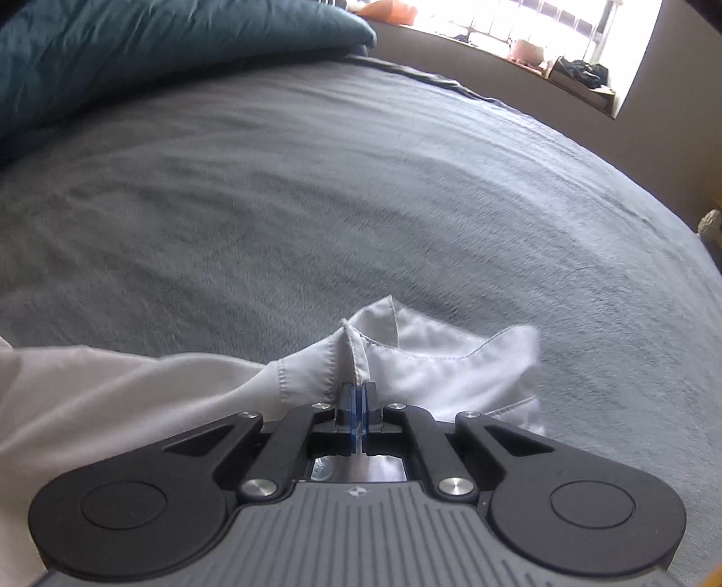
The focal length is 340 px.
What's the range from the camera to the spot at (433, 212), in centimetres? -> Along the camera's viewing axis, the spot at (433, 212) is 27 centimetres out.
Could you work out the distance between the spot at (256, 287) and the spot at (150, 174), in centimetres? -> A string stretched from the spot at (256, 287) to the spot at (150, 174) would measure 19 centimetres.
I need to know which of the spot at (457, 135) and the spot at (150, 174) is farther from the camera. -> In terms of distance to the camera, between the spot at (457, 135) and the spot at (150, 174) the larger belongs to the spot at (457, 135).
Not the pixel distance, the real one: how far is the spot at (497, 383) from the spot at (502, 107), in centimetres? -> The direct distance between the spot at (497, 383) and the spot at (502, 107) works out to 82 centimetres.
